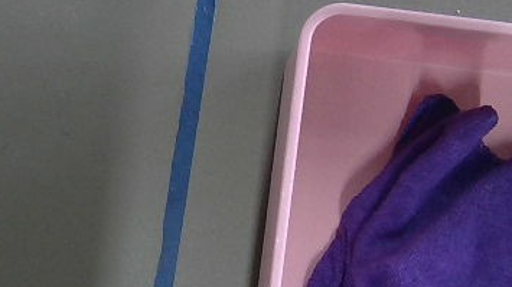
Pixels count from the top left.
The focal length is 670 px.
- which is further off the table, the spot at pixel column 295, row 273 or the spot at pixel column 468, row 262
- the spot at pixel column 468, row 262
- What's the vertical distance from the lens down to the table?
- about 13.6 inches
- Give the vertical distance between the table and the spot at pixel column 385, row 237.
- about 1.2 inches
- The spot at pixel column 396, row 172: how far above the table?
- about 0.7 inches
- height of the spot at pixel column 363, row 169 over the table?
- about 0.0 inches
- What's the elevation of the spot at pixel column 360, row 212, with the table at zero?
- about 0.8 inches
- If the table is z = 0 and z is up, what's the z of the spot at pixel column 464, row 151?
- about 1.1 inches
